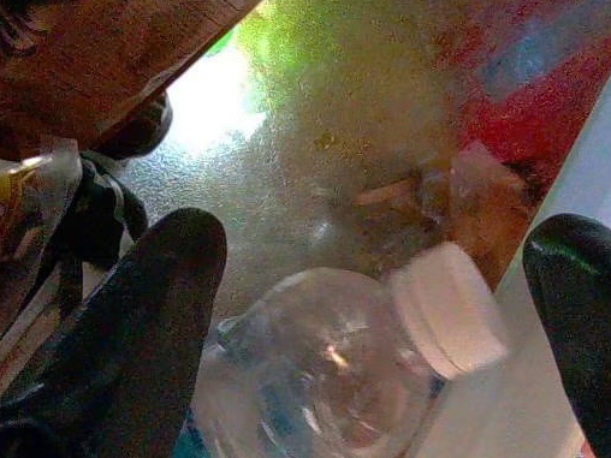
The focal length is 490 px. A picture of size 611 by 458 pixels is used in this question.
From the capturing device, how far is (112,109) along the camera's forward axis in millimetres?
282

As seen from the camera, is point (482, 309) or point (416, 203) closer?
point (482, 309)

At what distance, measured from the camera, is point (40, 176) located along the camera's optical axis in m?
0.295

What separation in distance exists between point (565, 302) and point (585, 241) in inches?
0.46

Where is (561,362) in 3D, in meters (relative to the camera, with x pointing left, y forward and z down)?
(-0.048, 0.089, 0.025)

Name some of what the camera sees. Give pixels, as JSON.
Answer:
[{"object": "clear water bottle", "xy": [308, 378]}]

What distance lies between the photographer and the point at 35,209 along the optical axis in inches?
11.61

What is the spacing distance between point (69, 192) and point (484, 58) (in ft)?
0.826

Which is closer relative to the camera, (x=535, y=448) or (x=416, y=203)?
(x=535, y=448)

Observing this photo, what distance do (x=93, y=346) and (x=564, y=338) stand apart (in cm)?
7.8

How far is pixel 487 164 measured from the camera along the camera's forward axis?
25.1 cm

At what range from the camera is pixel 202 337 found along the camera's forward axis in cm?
9.3

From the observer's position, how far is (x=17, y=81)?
0.247 meters

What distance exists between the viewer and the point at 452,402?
12.2 centimetres

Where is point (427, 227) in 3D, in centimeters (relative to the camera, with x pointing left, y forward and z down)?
(-6.7, 26.7, -0.1)

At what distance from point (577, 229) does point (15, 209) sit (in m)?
0.302

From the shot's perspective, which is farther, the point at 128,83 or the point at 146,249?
the point at 128,83

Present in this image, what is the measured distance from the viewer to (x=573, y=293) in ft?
0.268
